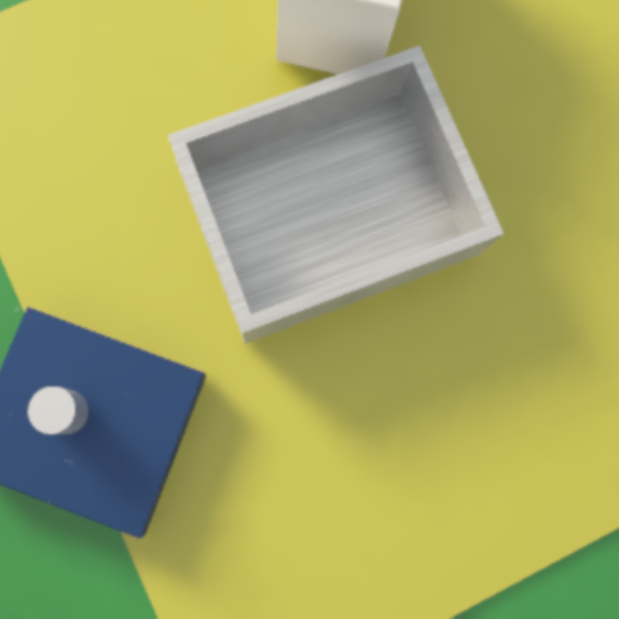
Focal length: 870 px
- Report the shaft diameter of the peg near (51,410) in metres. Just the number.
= 0.014
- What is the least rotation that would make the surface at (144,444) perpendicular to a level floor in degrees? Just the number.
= 90
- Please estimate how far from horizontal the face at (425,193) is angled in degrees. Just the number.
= 0
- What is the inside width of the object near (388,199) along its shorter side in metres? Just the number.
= 0.060
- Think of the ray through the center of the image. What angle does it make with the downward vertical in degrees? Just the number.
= 9
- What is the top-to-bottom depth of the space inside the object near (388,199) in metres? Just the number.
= 0.028
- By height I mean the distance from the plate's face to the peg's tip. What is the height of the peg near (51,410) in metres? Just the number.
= 0.021
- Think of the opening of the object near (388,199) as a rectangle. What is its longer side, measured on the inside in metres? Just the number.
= 0.080
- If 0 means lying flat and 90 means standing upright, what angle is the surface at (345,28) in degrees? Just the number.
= 90
